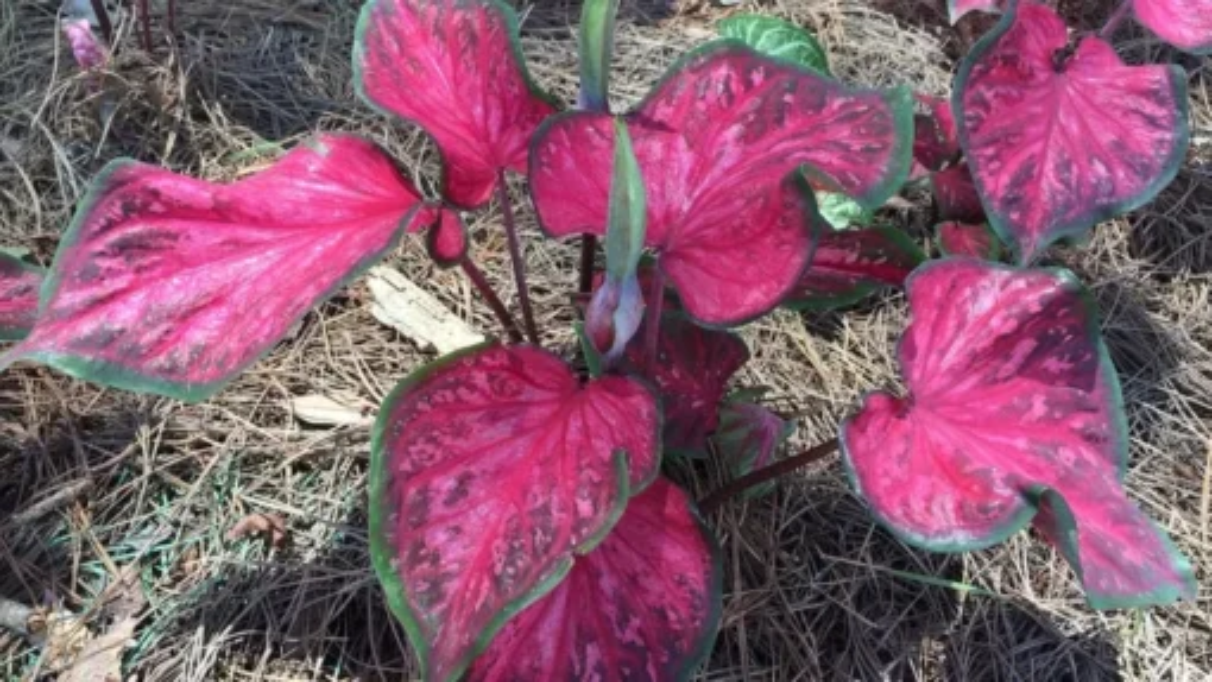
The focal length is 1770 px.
**Question:** the curled leaf at column 1011, row 431 how wide
Report lengths in centimeters. Round it.
**Answer:** Approx. 12 cm.

**Question:** How distant is the red leaf with green margin at column 730, row 169 from the curled leaf at column 1011, row 431? Report lengths in centimeters. Round it.
**Answer:** Approx. 16 cm.

**Question:** Would you mind estimating how wide the red leaf with green margin at column 730, row 169 is? Report lengths in centimeters. Round it.
**Answer:** Approx. 12 cm.

**Question:** Let me know whether the wood chip at column 417, row 312 exceeds 1 cm in width. True or false?
**Answer:** True.

**Question:** Which is at less depth: the wood chip at column 417, row 312 or the curled leaf at column 1011, row 431?
**Answer:** The curled leaf.

**Question:** What's the range from the camera to the red leaf with green margin at column 730, row 169? Report lengths in centimeters. Round it.
**Answer:** Approx. 77 cm.

